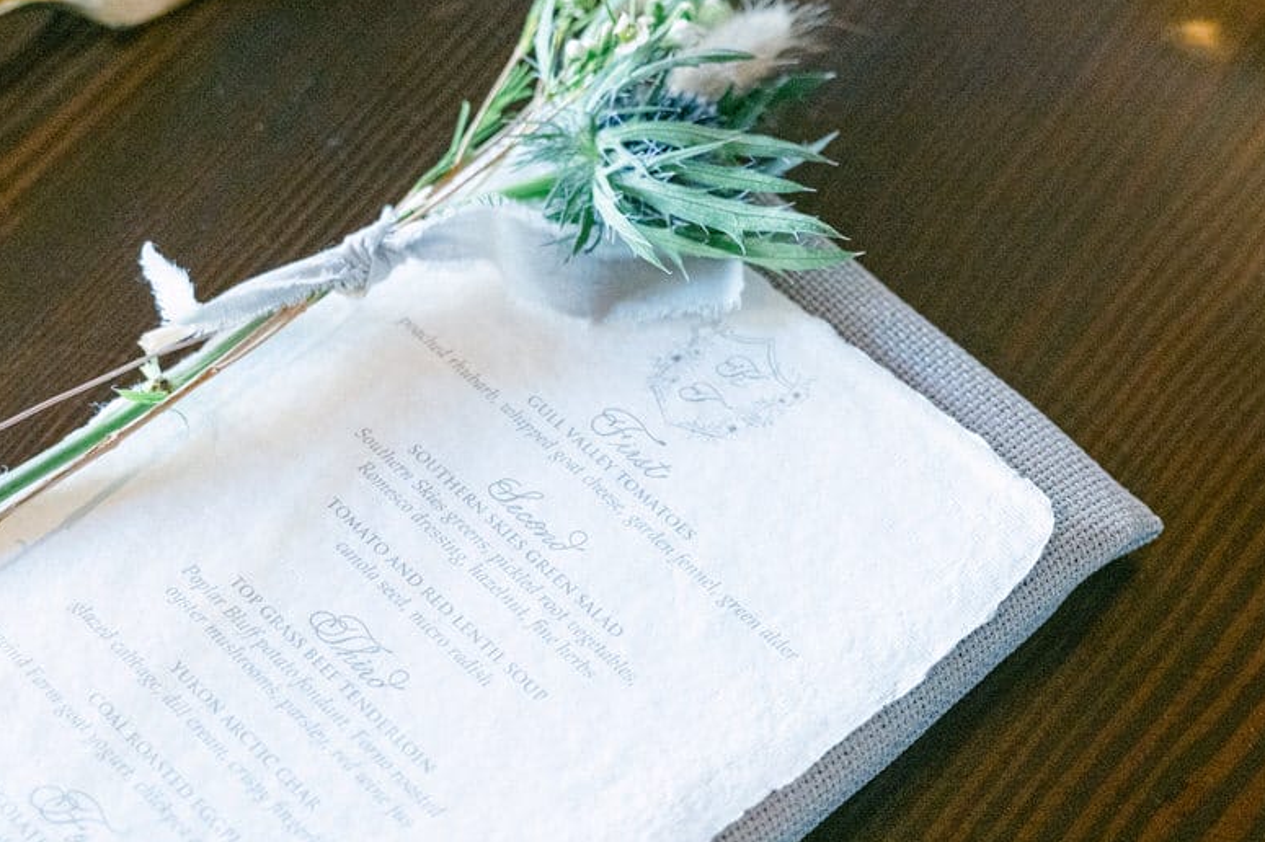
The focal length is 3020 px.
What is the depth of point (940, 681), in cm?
51.3
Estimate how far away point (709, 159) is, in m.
0.53
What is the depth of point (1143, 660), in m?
0.53
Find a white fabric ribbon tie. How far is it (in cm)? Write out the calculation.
Position in the image: (451, 243)
Edge pixels: (152, 283), (740, 268)
Apparent size = sqrt((740 - 152)**2 + (283 - 268)**2) = 588 px
Real size ~ 10.4 cm
Depth = focal length * real size / apparent size = 3020 * 10.4 / 588 = 53.4 cm
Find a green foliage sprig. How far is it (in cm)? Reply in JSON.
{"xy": [661, 92], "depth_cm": 52.9}
